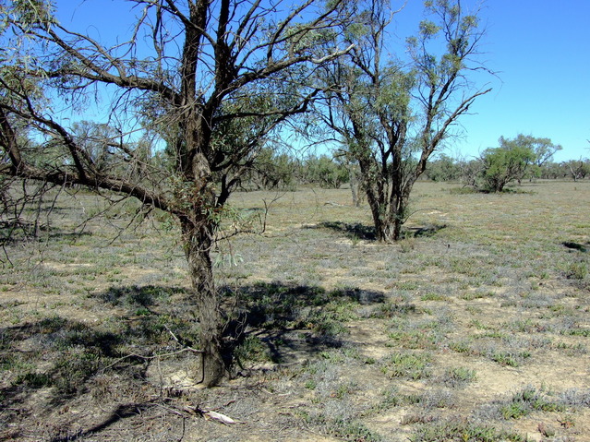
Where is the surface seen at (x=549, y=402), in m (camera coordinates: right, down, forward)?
(3.05, 2.18, 5.69)

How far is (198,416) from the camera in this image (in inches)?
213

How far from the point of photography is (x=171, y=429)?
201 inches

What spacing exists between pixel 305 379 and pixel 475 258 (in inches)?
418

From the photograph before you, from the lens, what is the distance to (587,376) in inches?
256

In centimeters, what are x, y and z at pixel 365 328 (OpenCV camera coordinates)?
(128, 197, 866)

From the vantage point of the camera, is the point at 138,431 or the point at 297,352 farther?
the point at 297,352

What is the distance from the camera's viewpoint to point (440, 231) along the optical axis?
2172cm

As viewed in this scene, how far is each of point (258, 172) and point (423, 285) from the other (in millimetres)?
6827

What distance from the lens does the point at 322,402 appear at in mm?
5777

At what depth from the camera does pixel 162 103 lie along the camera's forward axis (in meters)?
5.76

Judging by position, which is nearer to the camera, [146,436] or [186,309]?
[146,436]

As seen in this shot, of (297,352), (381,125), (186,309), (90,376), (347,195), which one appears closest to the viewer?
(90,376)

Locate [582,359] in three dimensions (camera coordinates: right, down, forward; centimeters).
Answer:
(430, 207, 711)

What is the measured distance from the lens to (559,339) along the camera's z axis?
8.02 metres

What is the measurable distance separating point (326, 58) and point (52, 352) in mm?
5729

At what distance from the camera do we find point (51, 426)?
16.6 feet

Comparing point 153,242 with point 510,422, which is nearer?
point 510,422

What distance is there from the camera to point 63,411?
213 inches

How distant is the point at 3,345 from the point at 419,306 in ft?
25.0

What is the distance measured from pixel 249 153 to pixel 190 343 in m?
3.24

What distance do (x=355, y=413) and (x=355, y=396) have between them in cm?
49

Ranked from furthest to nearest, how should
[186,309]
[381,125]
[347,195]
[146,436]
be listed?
[347,195], [381,125], [186,309], [146,436]
